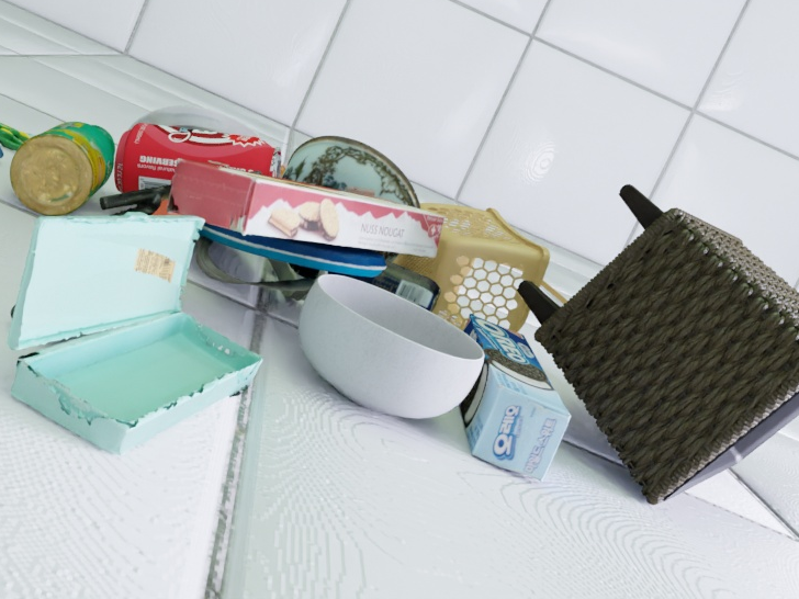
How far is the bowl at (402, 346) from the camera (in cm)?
71.1
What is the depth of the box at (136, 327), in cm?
55.3
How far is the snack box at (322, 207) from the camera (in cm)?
77.4
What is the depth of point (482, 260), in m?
1.002
